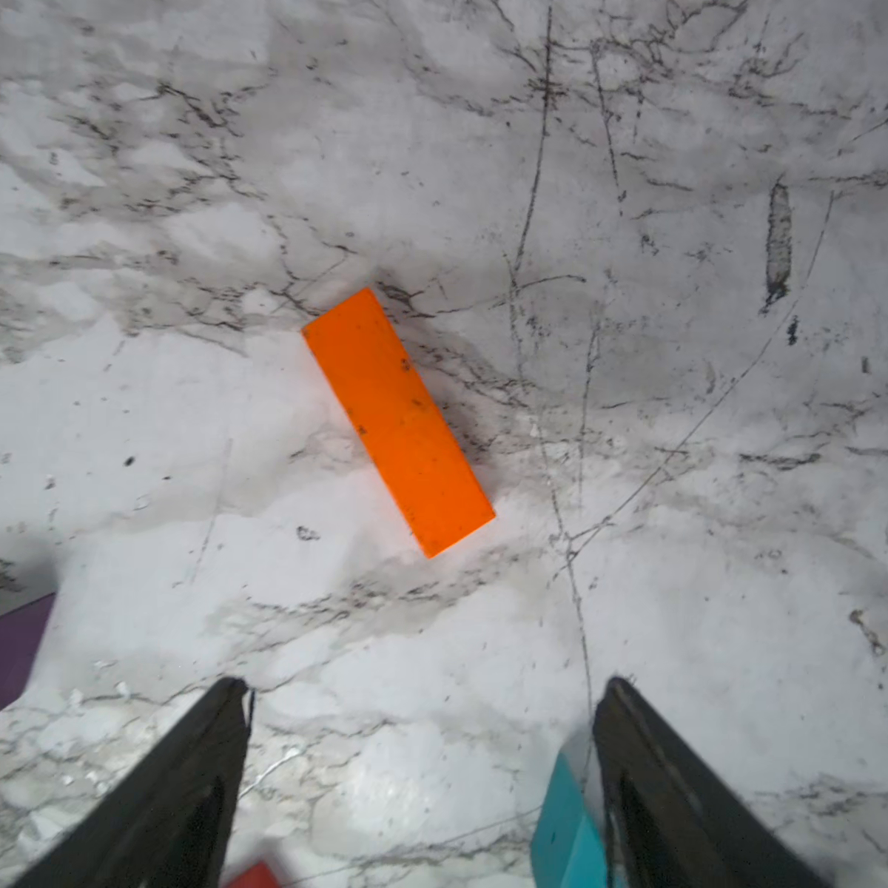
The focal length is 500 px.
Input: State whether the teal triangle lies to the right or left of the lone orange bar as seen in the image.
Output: right
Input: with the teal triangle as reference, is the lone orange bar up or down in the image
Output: up
